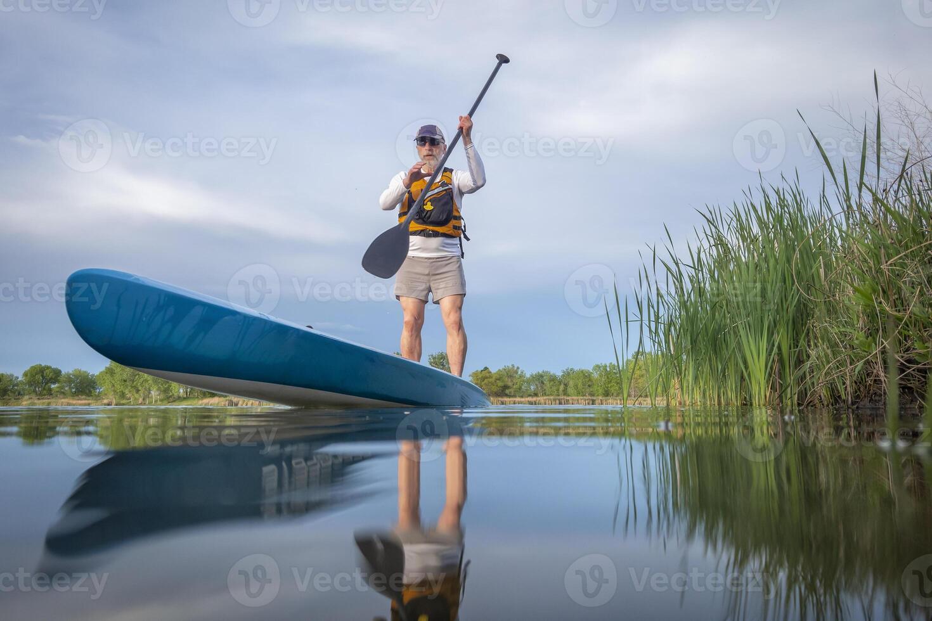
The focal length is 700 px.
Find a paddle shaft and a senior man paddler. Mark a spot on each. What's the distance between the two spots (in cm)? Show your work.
Paddle shaft: at (453, 145), depth ≈ 488.1 cm
Senior man paddler: at (435, 240), depth ≈ 492.9 cm
Difference across the image ≈ 67.0 cm
Depth difference = 492.9 − 488.1 = 4.8 cm
Distance = √(difference across the image² + depth difference²) = √(67.0² + 4.8²) = 67.2 cm
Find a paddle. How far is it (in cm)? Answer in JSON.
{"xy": [400, 233], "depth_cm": 490.7}
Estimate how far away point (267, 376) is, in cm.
370.6
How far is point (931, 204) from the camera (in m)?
3.059
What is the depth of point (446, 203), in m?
4.962
